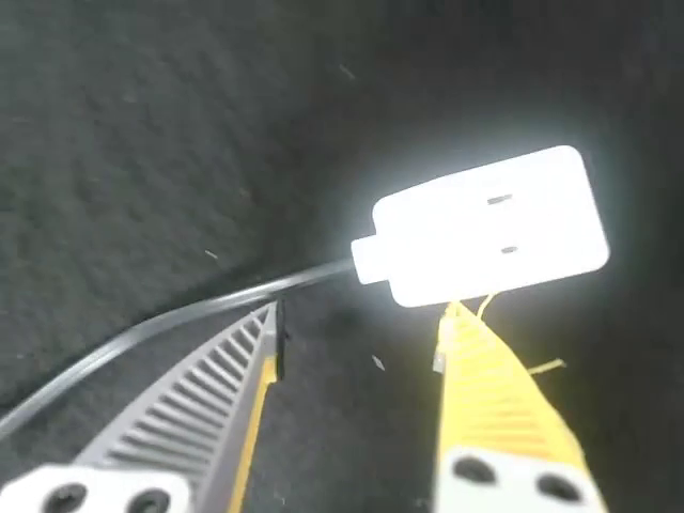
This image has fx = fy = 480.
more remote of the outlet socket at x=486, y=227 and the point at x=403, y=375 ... The point at x=403, y=375
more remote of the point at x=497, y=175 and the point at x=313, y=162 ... The point at x=313, y=162
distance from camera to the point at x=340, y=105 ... 0.134m
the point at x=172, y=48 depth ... 0.131m
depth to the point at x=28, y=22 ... 0.129m
